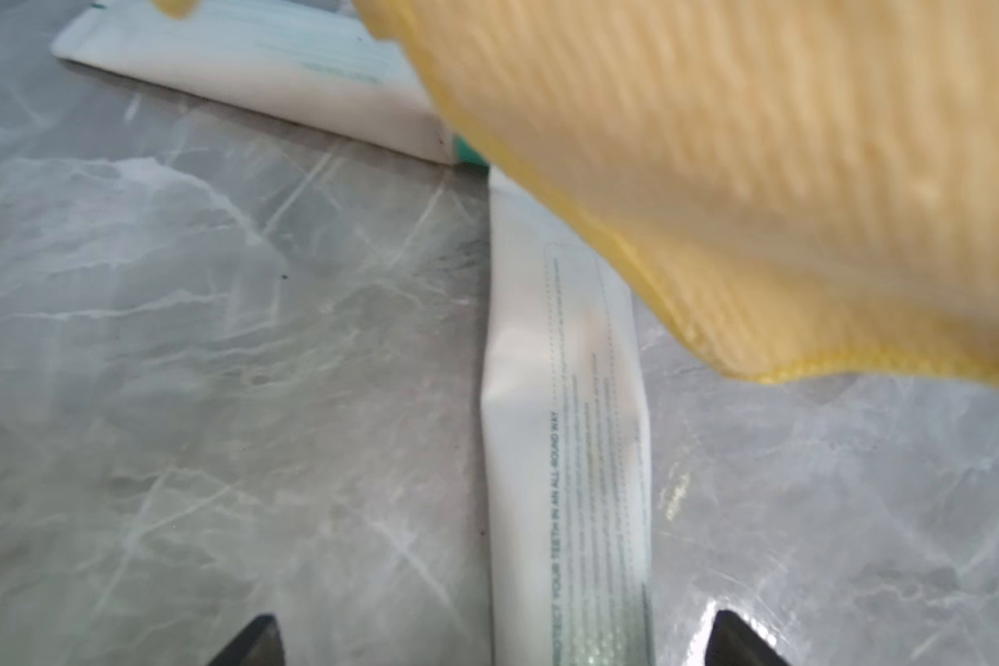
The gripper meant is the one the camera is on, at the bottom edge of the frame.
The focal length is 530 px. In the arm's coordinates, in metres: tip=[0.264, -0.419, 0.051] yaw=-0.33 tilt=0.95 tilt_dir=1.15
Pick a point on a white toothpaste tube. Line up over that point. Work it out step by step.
White toothpaste tube: pixel (564, 389)
Spot straight below the gripper: (486, 638)
Offset right in the image ≈ 0.019 m
Offset up in the image ≈ 0.053 m
Image right, in the arm's axes = (cos(yaw), sin(yaw)) = (cos(-0.33), sin(-0.33)) = (0.946, -0.324)
Image up, in the arm's axes = (-sin(yaw), cos(yaw)) = (0.324, 0.946)
Move = offset right × image right + offset up × image up = 0.019 × (0.946, -0.324) + 0.053 × (0.324, 0.946) = (0.035, 0.044) m
New position = tip + move = (0.264, -0.419) + (0.035, 0.044) = (0.299, -0.375) m
Length of the move = √(0.035² + 0.044²) = 0.056 m
Lined up to begin with (within 0.02 m)? 0.056 ≥ 0.02, so no
